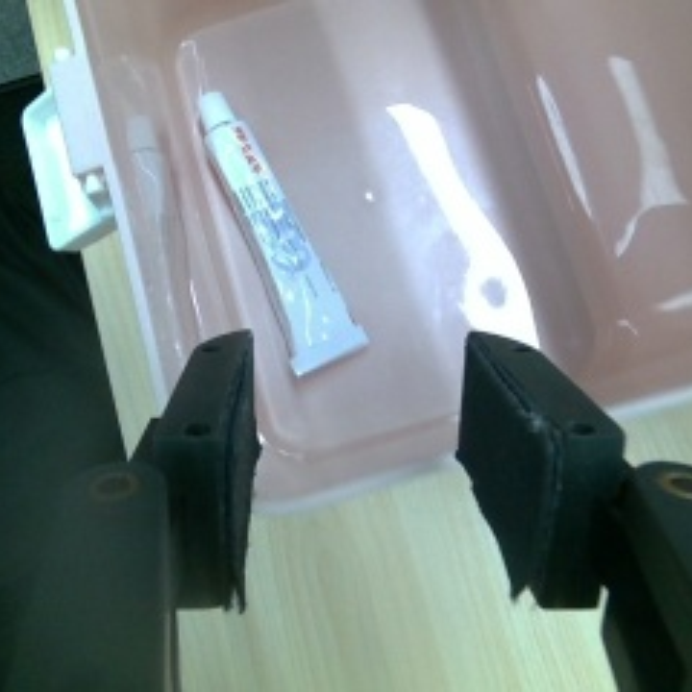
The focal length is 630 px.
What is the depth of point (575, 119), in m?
0.261
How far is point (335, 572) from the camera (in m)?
0.264
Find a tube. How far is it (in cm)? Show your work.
Pixel: (278, 229)
Endpoints: (202, 100), (334, 363)
Size in pixels = √((334 - 202)² + (363 - 100)²) = 294 px
Actual size ≈ 12.9 cm
Depth = focal length · actual size / size in pixels = 630 · 12.9 / 294 = 27.6 cm
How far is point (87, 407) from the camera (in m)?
0.343
